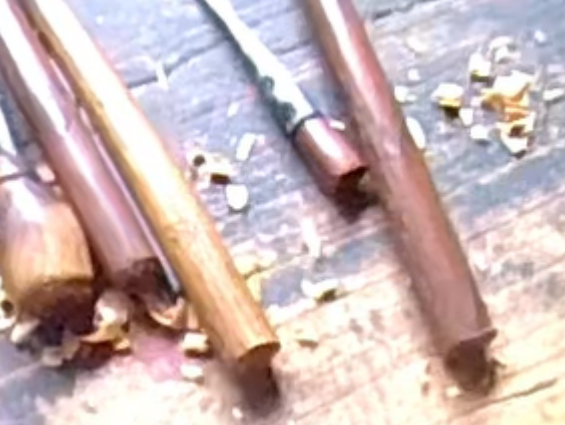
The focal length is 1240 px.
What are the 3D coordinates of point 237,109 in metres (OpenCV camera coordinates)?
(-0.015, -0.035, 0.424)

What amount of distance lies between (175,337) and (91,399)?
32 mm

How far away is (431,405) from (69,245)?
0.397ft

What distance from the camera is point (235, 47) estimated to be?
17.08 inches

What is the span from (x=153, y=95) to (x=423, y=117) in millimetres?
93

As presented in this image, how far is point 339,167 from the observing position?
1.312ft

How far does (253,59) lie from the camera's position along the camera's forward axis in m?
0.42

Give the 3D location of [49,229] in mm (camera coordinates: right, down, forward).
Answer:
(-71, 5, 378)

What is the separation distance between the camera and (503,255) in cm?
40.0

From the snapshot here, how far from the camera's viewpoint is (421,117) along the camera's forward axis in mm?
420

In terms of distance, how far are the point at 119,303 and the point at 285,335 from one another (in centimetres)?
5.3

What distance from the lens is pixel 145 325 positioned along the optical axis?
0.39m

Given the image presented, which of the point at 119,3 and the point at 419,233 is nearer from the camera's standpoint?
the point at 419,233

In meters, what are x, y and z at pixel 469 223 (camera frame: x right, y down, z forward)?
(0.062, 0.004, 0.405)

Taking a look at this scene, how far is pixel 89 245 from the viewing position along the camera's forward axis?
0.38m

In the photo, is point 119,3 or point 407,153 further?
point 119,3

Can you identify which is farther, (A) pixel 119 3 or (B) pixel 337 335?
(A) pixel 119 3

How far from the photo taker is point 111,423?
379 mm

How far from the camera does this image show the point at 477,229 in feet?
1.33

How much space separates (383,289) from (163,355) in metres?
0.07

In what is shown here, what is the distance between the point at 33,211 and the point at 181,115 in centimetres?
6.7
